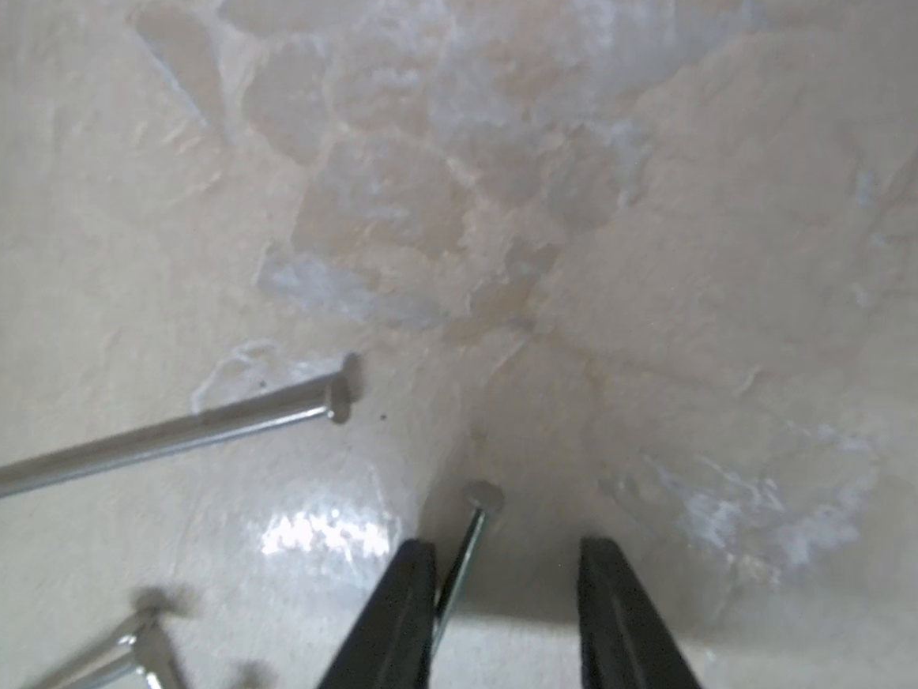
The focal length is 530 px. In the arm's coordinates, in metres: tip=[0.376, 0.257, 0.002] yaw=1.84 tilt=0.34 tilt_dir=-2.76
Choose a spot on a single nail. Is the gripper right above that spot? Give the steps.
Single nail: pixel (472, 535)
Going straight down, the gripper lands at: (509, 562)
Error right in the picture ~ -0.007 m
Error up in the picture ~ 0.004 m
Picture right, in the arm's axes = (cos(yaw), sin(yaw)) = (cos(1.84), sin(1.84)) = (-0.266, 0.964)
Picture up, in the arm's axes = (-sin(yaw), cos(yaw)) = (-0.964, -0.266)
Move = error right * picture right + error up * picture up = -0.007 * (-0.266, 0.964) + 0.004 * (-0.964, -0.266) = (-0.002, -0.008) m
Target = tip + move = (0.376, 0.257) + (-0.002, -0.008) = (0.374, 0.249) m
Length of the move = sqrt((-0.002)**2 + (-0.008)**2) = 0.008 m
Lined up (within 0.02 m)? 0.008 < 0.02, so yes
